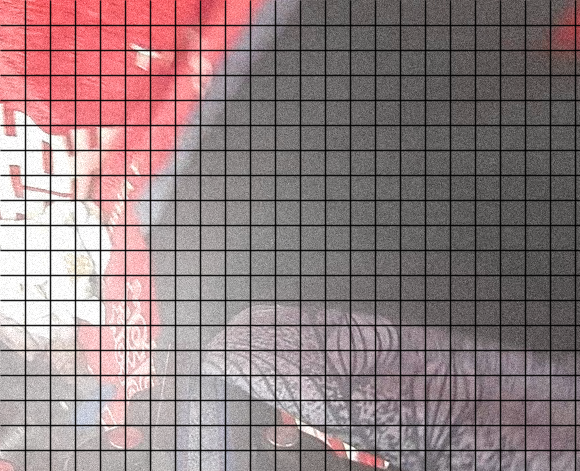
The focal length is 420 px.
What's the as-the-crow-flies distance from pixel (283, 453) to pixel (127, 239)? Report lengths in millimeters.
Approx. 543 millimetres.
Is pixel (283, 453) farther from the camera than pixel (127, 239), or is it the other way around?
Pixel (127, 239).
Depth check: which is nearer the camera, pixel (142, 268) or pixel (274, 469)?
Pixel (274, 469).
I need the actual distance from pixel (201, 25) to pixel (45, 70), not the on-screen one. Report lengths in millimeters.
Approx. 181 millimetres.
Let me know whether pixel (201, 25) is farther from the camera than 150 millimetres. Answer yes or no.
Yes.
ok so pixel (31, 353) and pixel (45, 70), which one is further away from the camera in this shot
Pixel (31, 353).
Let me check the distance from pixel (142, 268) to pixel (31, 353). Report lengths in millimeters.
Approx. 461 millimetres.
